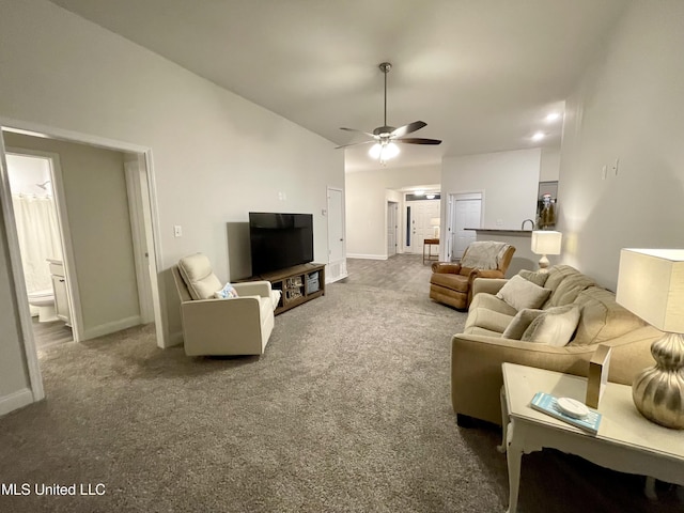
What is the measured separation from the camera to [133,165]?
3.48m

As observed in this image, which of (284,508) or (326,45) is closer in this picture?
(284,508)

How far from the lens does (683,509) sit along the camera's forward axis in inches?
50.8

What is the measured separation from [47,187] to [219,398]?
4544 millimetres

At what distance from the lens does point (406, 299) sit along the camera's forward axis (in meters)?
4.60

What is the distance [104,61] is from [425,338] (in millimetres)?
3931

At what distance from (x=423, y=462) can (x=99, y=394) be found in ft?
7.81

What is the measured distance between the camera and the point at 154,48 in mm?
2725

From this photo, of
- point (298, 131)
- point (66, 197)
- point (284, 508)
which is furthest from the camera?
point (298, 131)

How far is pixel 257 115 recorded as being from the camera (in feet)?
13.3

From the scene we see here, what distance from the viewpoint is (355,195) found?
30.7 feet

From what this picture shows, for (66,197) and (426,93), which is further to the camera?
(426,93)

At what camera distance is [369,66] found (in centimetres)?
303

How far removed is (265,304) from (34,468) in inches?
71.9

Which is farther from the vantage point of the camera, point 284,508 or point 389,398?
point 389,398

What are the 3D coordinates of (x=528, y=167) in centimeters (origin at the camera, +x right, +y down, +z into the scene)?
(422, -202, 654)

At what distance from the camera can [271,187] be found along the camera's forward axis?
439 centimetres

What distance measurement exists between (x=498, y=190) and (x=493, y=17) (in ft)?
17.0

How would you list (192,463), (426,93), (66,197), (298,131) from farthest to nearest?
(298,131) → (426,93) → (66,197) → (192,463)

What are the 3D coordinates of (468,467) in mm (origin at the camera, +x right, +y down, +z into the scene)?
(667, 1112, 1522)

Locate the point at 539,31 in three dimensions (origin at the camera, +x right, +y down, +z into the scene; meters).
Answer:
(1.69, -1.92, 2.47)

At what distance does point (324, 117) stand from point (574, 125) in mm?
3254

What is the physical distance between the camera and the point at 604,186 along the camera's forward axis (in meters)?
2.41
